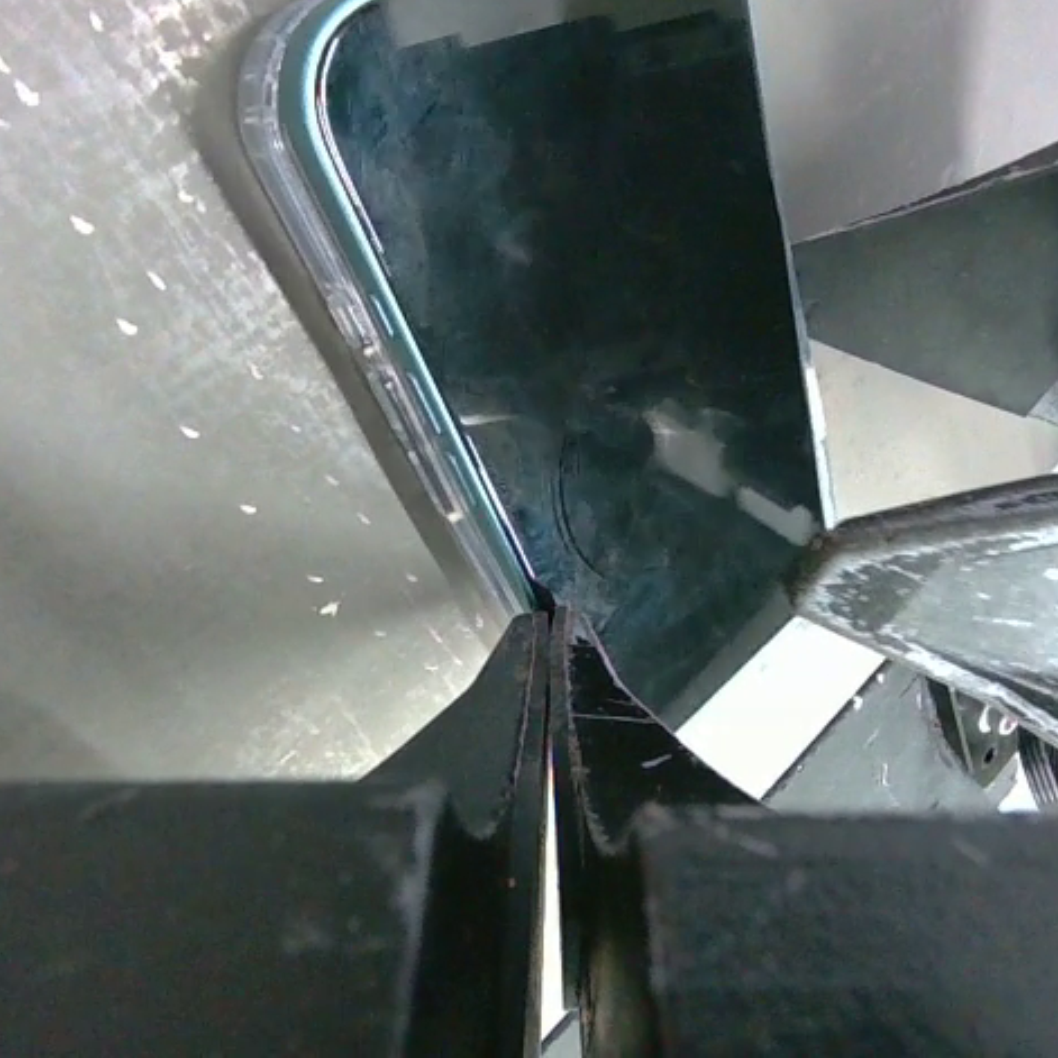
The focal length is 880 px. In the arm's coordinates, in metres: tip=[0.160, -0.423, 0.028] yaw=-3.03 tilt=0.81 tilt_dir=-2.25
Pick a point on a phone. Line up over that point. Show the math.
Phone: pixel (515, 171)
Where the gripper would land: (504, 606)
Offset right in the picture: about 0.002 m
Offset up in the picture: about 0.073 m
Picture right, in the arm's axes = (cos(yaw), sin(yaw)) = (cos(-3.03), sin(-3.03)) = (-0.994, -0.111)
Picture up, in the arm's axes = (-sin(yaw), cos(yaw)) = (0.111, -0.994)
Move = offset right * picture right + offset up * picture up = 0.002 * (-0.994, -0.111) + 0.073 * (0.111, -0.994) = (0.006, -0.073) m
Goal = tip + move = (0.160, -0.423) + (0.006, -0.073) = (0.166, -0.496) m
Distance to move = sqrt(0.006^2 + (-0.073)^2) = 0.073 m
Lined up before moving (within 0.02 m)? 0.073 >= 0.02, so no
